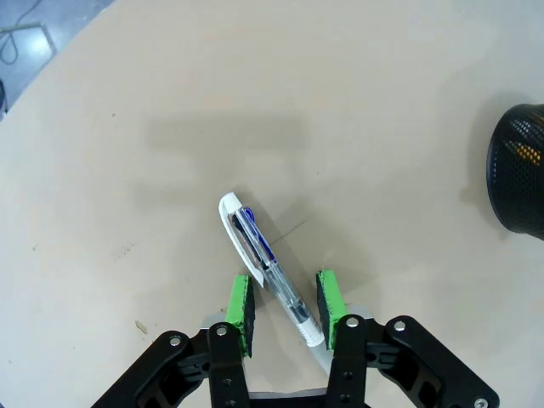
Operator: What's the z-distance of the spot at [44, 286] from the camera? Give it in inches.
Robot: 6.6
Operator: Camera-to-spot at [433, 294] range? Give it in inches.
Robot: 6.3
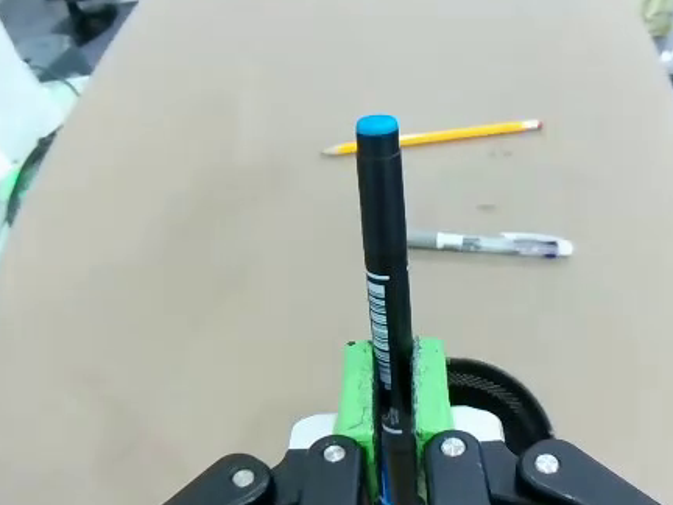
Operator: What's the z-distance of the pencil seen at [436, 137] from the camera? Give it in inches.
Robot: 17.3
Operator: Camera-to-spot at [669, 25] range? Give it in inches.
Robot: 72.8
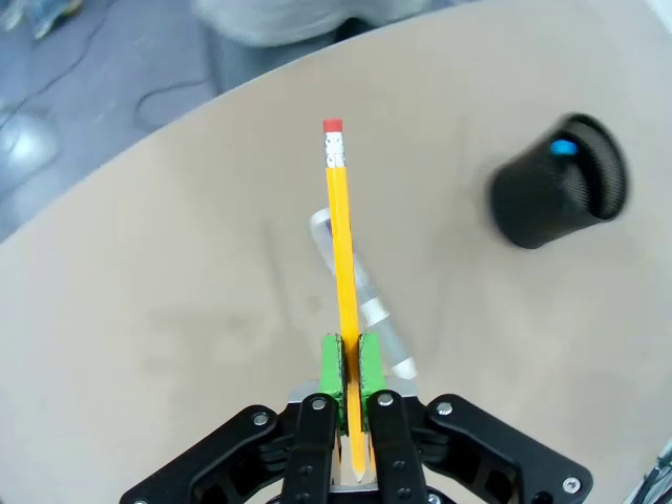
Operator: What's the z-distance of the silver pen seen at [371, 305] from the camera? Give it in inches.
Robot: 10.8
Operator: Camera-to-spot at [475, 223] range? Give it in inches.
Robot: 12.0
